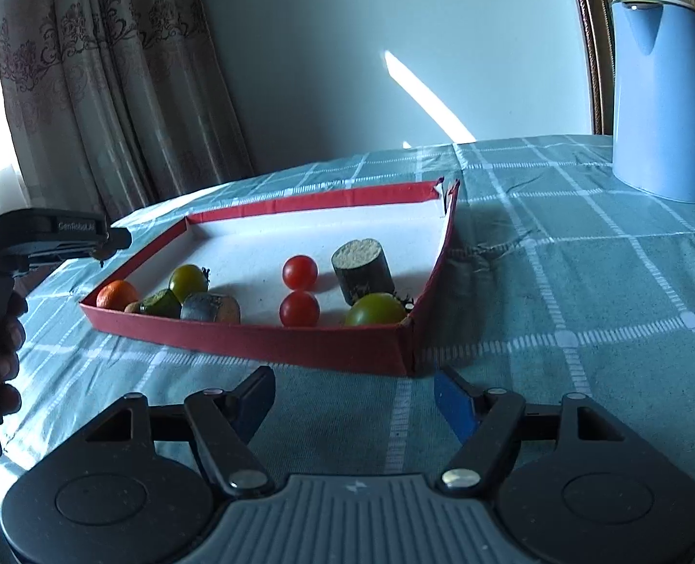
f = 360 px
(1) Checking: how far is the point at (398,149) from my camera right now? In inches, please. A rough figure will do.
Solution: Around 23 inches
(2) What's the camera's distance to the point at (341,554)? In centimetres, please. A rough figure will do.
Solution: Around 4 centimetres
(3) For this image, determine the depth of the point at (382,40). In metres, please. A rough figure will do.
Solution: Around 0.90 metres
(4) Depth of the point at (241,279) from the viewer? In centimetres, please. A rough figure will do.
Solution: Around 31 centimetres
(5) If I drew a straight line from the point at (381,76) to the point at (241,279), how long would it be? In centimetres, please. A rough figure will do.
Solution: Around 93 centimetres
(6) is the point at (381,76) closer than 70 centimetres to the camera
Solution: No
